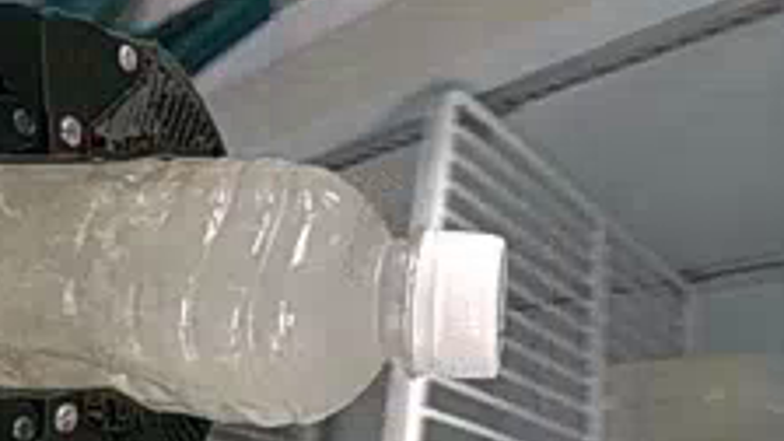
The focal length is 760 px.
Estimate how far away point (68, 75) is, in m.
0.14
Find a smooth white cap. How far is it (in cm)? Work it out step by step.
Position in the image: (460, 281)
Edge pixels: (454, 377), (460, 233)
Apparent size = sqrt((460 - 454)^2 + (377 - 233)^2) = 144 px
Actual size ≈ 2.9 cm
Depth = focal length * actual size / apparent size = 760 * 2.9 / 144 = 15.3 cm
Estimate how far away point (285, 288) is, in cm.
14.2
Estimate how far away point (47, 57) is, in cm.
13.0
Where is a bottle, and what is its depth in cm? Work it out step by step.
Position in the image: (201, 281)
Edge pixels: (166, 162), (166, 411)
Apparent size = 411 - 162 = 249 px
Actual size ≈ 4.9 cm
Depth = focal length * actual size / apparent size = 760 * 4.9 / 249 = 15.0 cm
